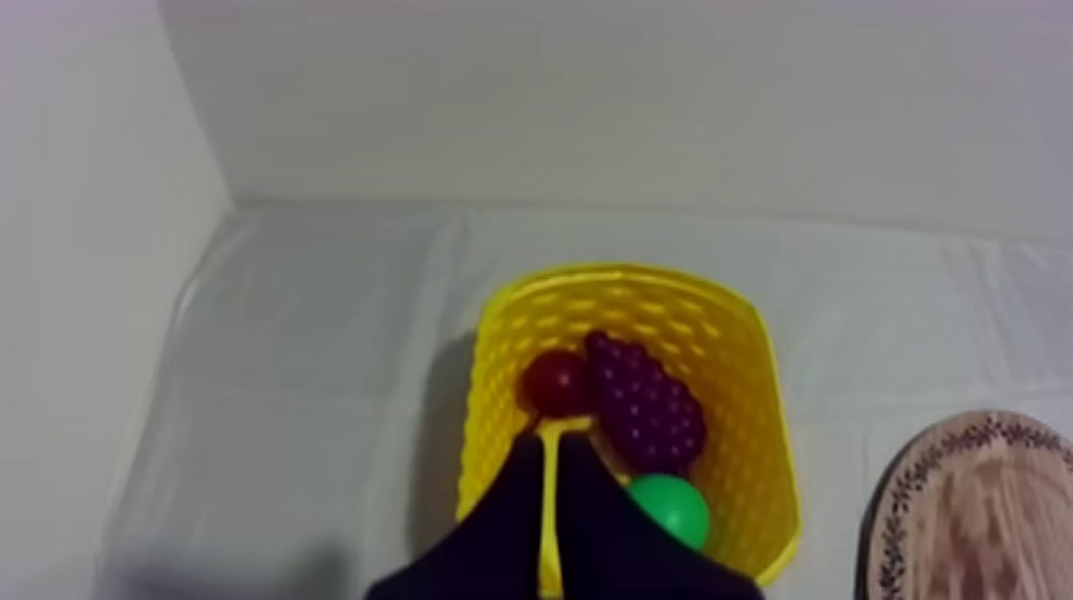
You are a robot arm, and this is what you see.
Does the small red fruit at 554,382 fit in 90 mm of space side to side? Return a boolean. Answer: True
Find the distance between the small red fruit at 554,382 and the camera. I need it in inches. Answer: 18.1 in.
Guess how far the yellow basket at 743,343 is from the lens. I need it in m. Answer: 0.410 m.
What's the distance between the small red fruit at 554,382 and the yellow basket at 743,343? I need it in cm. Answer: 14.2 cm.
